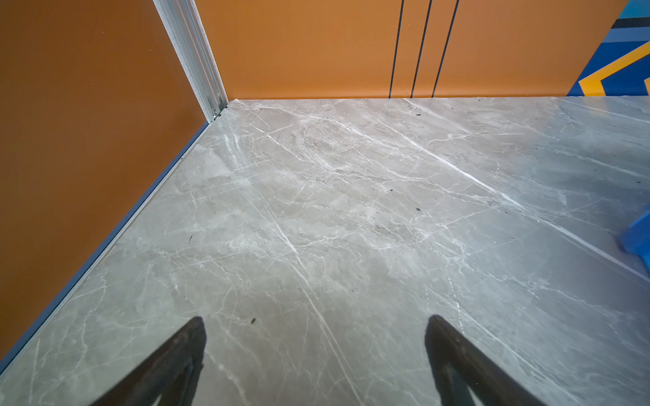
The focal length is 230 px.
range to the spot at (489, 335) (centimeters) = 15
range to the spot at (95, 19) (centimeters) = 26
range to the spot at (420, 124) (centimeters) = 32
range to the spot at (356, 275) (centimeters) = 19
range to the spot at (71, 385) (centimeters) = 15
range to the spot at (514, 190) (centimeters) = 23
